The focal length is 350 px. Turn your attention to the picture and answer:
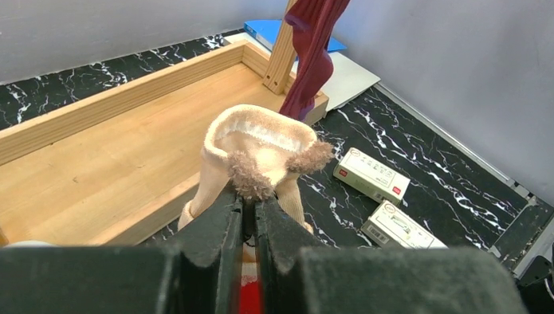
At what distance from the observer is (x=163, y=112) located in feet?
1.97

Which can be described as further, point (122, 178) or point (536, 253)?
point (536, 253)

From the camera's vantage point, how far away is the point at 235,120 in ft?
0.50

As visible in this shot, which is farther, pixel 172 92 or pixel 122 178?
pixel 172 92

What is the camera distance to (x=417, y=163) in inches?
26.36

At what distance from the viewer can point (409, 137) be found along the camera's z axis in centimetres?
71.6

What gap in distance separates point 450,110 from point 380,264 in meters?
0.83

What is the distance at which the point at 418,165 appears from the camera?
0.67 m

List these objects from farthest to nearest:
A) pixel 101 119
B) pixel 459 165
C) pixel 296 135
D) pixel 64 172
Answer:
1. pixel 459 165
2. pixel 101 119
3. pixel 64 172
4. pixel 296 135

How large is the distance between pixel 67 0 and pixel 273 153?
0.60 meters

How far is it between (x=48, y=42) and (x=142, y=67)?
170 millimetres

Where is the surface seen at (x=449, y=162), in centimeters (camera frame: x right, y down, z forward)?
(33.5, 1.0, 69.3)

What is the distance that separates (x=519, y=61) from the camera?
64.1 cm

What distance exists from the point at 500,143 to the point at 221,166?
2.495 feet

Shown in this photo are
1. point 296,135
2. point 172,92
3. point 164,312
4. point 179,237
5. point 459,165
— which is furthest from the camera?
point 459,165

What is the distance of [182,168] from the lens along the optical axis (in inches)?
20.93

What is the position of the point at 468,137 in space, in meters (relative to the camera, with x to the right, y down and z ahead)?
(0.412, -0.043, 0.767)

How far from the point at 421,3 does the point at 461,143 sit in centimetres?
31.2

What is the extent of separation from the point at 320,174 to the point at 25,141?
458mm

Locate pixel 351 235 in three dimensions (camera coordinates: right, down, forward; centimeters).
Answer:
(11.0, 11.8, 52.9)

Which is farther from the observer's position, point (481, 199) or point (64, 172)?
point (481, 199)

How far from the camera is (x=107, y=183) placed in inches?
19.02

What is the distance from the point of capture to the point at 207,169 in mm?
134
